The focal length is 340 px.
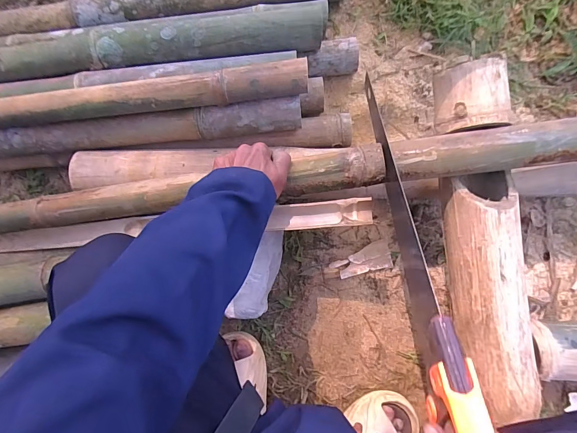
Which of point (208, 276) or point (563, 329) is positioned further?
point (563, 329)

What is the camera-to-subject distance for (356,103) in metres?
0.617

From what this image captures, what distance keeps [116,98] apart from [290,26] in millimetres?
284

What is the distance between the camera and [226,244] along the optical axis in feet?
1.167

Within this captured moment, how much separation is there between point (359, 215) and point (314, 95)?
0.229m

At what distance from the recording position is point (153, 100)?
1.599 feet

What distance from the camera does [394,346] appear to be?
2.035 ft

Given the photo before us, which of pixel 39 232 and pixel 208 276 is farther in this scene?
pixel 39 232

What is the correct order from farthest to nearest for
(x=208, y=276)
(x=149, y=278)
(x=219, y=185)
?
(x=219, y=185)
(x=208, y=276)
(x=149, y=278)

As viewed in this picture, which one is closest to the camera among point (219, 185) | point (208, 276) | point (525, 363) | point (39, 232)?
point (208, 276)

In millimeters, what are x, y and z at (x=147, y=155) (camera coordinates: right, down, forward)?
(-235, -101, 541)

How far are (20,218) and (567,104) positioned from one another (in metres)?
0.960

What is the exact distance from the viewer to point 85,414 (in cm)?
17.6

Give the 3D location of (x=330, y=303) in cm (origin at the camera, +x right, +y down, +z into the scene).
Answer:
(7.3, 15.6, 62.3)

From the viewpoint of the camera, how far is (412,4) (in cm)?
62.2

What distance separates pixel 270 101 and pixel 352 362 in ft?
1.536

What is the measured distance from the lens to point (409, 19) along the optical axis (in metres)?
0.631

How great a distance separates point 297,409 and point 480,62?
18.88 inches

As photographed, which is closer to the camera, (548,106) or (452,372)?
(452,372)

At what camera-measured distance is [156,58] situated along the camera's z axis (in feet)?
1.751

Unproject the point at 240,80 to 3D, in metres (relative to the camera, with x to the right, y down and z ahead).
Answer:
(-0.070, -0.194, 0.481)

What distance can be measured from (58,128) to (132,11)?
24.7 centimetres

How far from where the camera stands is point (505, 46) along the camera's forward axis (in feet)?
2.123
